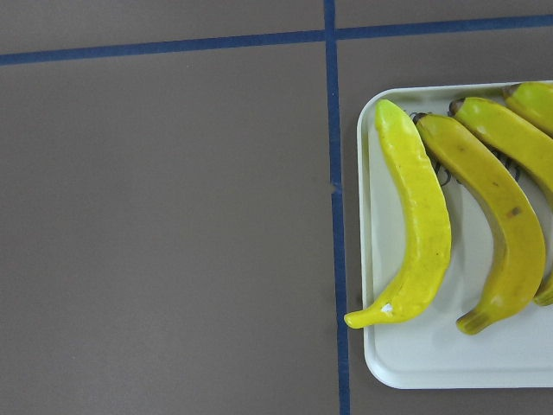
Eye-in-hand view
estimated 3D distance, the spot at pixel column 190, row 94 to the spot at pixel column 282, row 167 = 10.7 centimeters
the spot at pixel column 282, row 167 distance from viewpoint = 36.8 centimeters
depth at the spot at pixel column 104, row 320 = 39.1 centimeters
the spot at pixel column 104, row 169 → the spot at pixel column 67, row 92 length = 8.0 centimeters
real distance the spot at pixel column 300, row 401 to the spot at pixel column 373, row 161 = 23.6 centimeters
